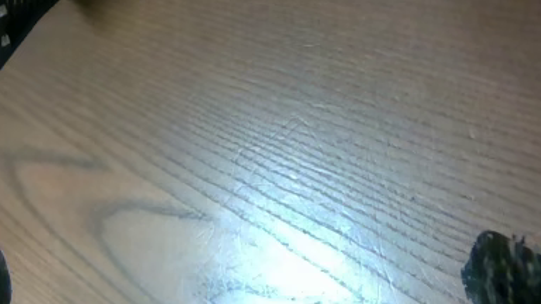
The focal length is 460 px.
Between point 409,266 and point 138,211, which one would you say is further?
point 138,211

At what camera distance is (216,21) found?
0.836 feet

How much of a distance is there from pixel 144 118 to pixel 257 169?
8.2cm

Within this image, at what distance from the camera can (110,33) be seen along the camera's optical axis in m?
0.285

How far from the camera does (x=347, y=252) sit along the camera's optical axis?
0.810 feet

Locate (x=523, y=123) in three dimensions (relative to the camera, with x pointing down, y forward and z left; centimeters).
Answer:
(-1.3, 20.7, -10.8)

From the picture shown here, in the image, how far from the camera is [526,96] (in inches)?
8.07

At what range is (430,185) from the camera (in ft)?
0.741

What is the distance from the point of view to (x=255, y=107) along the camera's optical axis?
0.833 ft

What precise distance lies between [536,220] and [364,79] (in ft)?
0.316

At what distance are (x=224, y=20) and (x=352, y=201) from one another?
12.1cm

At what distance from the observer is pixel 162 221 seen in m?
0.291

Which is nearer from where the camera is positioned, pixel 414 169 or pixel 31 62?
pixel 414 169

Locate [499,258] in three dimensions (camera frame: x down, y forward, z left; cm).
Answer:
(1.9, 8.9, -4.1)

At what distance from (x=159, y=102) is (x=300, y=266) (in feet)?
0.418

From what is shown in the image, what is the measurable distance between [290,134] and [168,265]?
121mm

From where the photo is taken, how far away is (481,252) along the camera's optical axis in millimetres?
95

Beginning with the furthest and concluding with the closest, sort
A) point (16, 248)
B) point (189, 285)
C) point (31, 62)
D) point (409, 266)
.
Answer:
point (16, 248), point (31, 62), point (189, 285), point (409, 266)

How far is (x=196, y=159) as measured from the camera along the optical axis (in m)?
0.274

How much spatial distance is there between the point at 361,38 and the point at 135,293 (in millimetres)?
219

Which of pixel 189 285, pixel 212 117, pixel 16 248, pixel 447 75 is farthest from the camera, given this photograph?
pixel 16 248

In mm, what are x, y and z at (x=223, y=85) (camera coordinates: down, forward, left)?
(-38, 259, 27)

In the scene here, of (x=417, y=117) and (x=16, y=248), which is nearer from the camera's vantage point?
(x=417, y=117)
